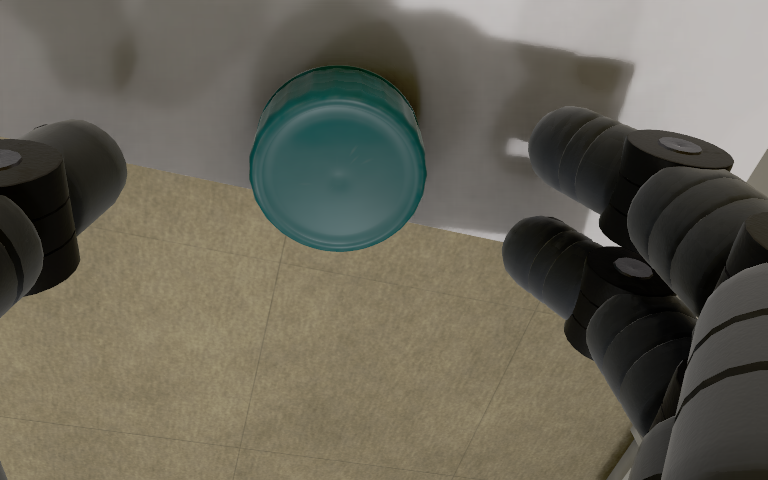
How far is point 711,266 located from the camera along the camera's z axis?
0.324 ft

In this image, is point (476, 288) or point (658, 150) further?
point (476, 288)

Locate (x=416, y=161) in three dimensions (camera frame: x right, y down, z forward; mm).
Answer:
(8, -20, 155)

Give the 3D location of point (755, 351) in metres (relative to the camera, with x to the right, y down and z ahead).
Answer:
(0.042, 0.013, 0.068)

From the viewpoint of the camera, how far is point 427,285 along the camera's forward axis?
3.701ft

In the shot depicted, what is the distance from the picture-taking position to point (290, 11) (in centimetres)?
15.5

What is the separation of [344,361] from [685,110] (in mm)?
1090

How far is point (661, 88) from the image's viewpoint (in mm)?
172

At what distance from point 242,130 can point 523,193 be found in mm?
86

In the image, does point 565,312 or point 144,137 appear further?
point 144,137

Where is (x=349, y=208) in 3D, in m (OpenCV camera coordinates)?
(-0.009, -0.008, 0.162)

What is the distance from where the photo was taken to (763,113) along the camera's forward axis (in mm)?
177

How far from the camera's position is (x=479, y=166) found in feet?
0.594

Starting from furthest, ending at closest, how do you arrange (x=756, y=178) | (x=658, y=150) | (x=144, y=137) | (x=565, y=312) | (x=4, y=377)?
1. (x=4, y=377)
2. (x=756, y=178)
3. (x=144, y=137)
4. (x=565, y=312)
5. (x=658, y=150)

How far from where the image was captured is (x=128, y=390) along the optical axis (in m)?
1.222

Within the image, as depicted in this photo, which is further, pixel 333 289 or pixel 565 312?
pixel 333 289

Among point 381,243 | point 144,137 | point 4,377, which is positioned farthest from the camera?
point 4,377

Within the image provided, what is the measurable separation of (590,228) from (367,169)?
8.2cm

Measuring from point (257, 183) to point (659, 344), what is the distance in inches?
3.97

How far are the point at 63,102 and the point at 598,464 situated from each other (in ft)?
4.946

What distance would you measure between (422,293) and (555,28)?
3.244 ft

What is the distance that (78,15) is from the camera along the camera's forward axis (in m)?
0.153

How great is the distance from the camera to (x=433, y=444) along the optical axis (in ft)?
4.455
